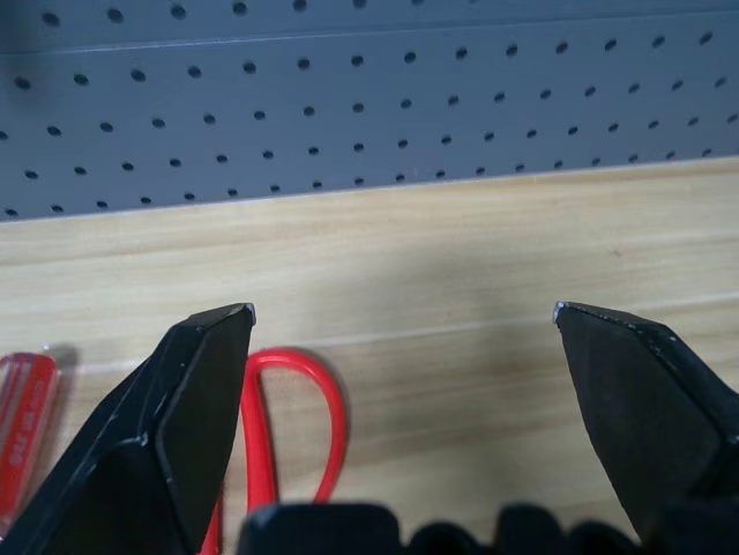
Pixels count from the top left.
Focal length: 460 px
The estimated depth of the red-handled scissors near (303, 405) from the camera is 7.6 inches.
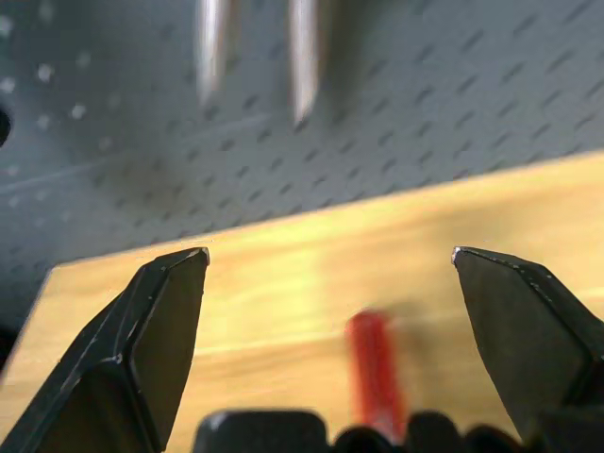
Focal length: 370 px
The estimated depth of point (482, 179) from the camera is 10.4 inches.
